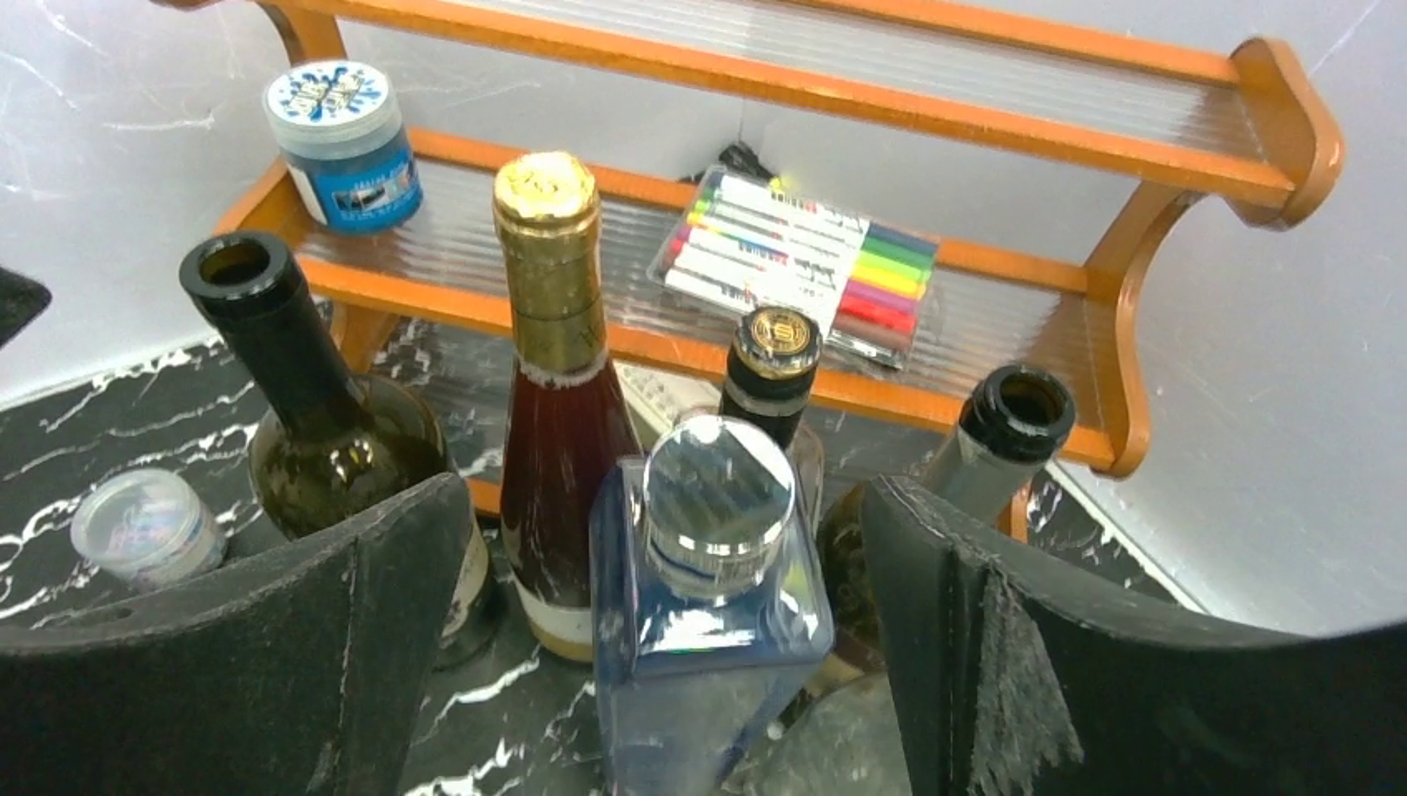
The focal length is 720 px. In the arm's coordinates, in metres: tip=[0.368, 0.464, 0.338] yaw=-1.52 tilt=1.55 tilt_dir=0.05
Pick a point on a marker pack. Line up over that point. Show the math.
Marker pack: pixel (812, 266)
Where the gripper would land: (666, 502)
Error right in the image ≈ 0.081 m
Error up in the image ≈ 0.233 m
Image right, in the arm's axes = (cos(yaw), sin(yaw)) = (cos(-1.52), sin(-1.52)) = (0.051, -0.999)
Image up, in the arm's axes = (-sin(yaw), cos(yaw)) = (0.999, 0.051)
Move = error right * image right + error up * image up = 0.081 * (0.051, -0.999) + 0.233 * (0.999, 0.051) = (0.237, -0.069) m
Target = tip + move = (0.368, 0.464) + (0.237, -0.069) = (0.605, 0.395) m
Length of the move = sqrt(0.237^2 + (-0.069)^2) = 0.247 m
Lined up to begin with (within 0.02 m)? 0.247 >= 0.02, so no
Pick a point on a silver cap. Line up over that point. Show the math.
Silver cap: pixel (719, 493)
Where the gripper would land: (666, 502)
Error right in the image ≈ 0.011 m
Error up in the image ≈ 0.001 m
Image right, in the arm's axes = (cos(yaw), sin(yaw)) = (cos(-1.52), sin(-1.52)) = (0.051, -0.999)
Image up, in the arm's axes = (-sin(yaw), cos(yaw)) = (0.999, 0.051)
Move = error right * image right + error up * image up = 0.011 * (0.051, -0.999) + 0.001 * (0.999, 0.051) = (0.002, -0.011) m
Target = tip + move = (0.368, 0.464) + (0.002, -0.011) = (0.370, 0.453) m
Length of the move = sqrt(0.002^2 + (-0.011)^2) = 0.011 m
Lined up to begin with (within 0.02 m)? 0.011 < 0.02, so yes
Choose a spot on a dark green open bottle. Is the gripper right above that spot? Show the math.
Dark green open bottle: pixel (317, 398)
Where the gripper would land: (666, 502)
Error right in the image ≈ -0.119 m
Error up in the image ≈ 0.077 m
Image right, in the arm's axes = (cos(yaw), sin(yaw)) = (cos(-1.52), sin(-1.52)) = (0.051, -0.999)
Image up, in the arm's axes = (-sin(yaw), cos(yaw)) = (0.999, 0.051)
Move = error right * image right + error up * image up = -0.119 * (0.051, -0.999) + 0.077 * (0.999, 0.051) = (0.071, 0.123) m
Target = tip + move = (0.368, 0.464) + (0.071, 0.123) = (0.439, 0.587) m
Length of the move = sqrt(0.071^2 + 0.123^2) = 0.142 m
Lined up (within 0.02 m)? 0.142 >= 0.02, so no
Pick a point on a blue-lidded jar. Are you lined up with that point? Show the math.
Blue-lidded jar: pixel (344, 141)
Where the gripper would land: (666, 502)
Error right in the image ≈ -0.165 m
Error up in the image ≈ 0.252 m
Image right, in the arm's axes = (cos(yaw), sin(yaw)) = (cos(-1.52), sin(-1.52)) = (0.051, -0.999)
Image up, in the arm's axes = (-sin(yaw), cos(yaw)) = (0.999, 0.051)
Move = error right * image right + error up * image up = -0.165 * (0.051, -0.999) + 0.252 * (0.999, 0.051) = (0.243, 0.178) m
Target = tip + move = (0.368, 0.464) + (0.243, 0.178) = (0.611, 0.642) m
Length of the move = sqrt(0.243^2 + 0.178^2) = 0.301 m
Lined up (within 0.02 m)? 0.301 >= 0.02, so no
